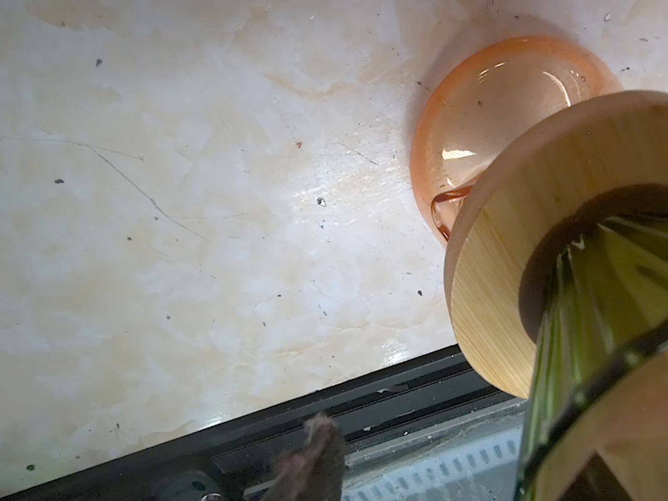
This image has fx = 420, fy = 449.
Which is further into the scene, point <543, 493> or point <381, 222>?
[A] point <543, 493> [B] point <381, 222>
B
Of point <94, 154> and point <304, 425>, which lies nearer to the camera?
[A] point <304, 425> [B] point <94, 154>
B
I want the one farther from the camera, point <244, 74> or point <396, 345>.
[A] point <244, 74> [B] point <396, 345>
B
